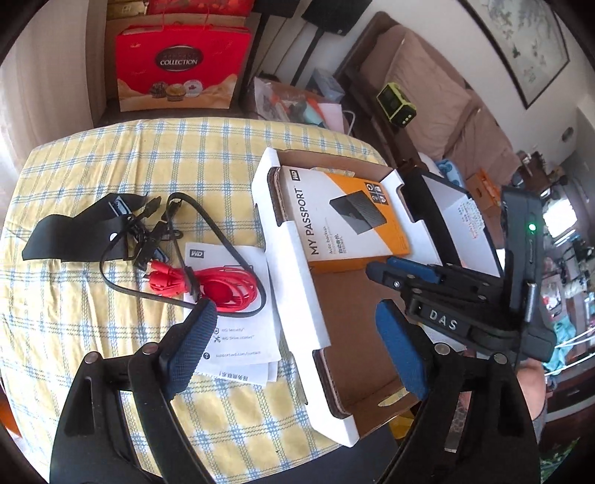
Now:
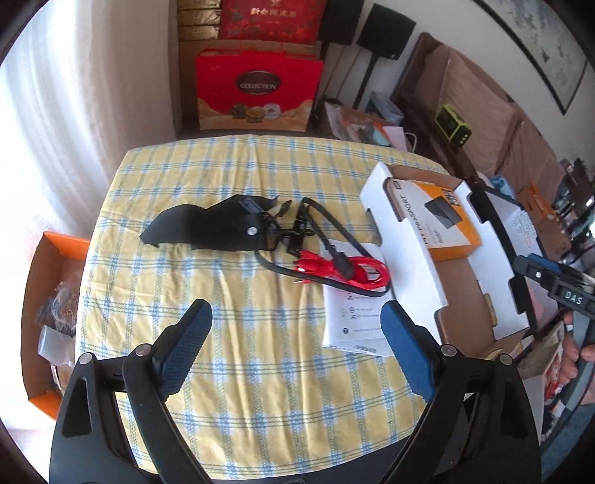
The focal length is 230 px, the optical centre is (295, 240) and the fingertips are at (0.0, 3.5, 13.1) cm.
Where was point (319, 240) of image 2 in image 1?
[184, 245]
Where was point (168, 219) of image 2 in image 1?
[39, 233]
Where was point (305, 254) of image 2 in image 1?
[155, 267]
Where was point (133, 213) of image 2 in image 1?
[25, 221]
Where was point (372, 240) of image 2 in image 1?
[256, 241]
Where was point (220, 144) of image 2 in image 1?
[108, 134]
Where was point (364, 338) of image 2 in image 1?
[231, 364]
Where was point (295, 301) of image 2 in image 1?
[157, 317]
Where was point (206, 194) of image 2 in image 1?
[83, 196]
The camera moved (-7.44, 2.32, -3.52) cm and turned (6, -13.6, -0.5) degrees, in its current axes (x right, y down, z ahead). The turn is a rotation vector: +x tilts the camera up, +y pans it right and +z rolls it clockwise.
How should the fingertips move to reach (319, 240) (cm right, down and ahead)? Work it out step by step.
Same point in image 1: (184, 245)
Lens distortion: too large to triangulate
Depth ≈ 23.8 cm
Right of the camera = (x − centre x) × depth ÷ focal length = (319 − 295) × 23.8 ÷ 230 = 2.5 cm
Down from the camera = (y − centre y) × depth ÷ focal length = (240 − 240) × 23.8 ÷ 230 = 0.0 cm
From the fingertips = (right, down, depth) − fingertips = (2.5, 0.0, 23.8) − (0.0, 3.5, 13.1) = (2.5, -3.5, 10.7) cm
Would closing now pinch that exact spot? no
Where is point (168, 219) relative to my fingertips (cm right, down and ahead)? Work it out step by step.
Same point in image 1: (39, 233)
Lens distortion: too large to triangulate
Depth ≈ 18.2 cm
Right of the camera ≈ -11.3 cm
Down from the camera ≈ -1.8 cm
From the fingertips = (right, down, depth) − fingertips = (-11.3, -1.8, 18.2) − (0.0, 3.5, 13.1) = (-11.3, -5.3, 5.1) cm
Would closing now pinch that exact spot? no
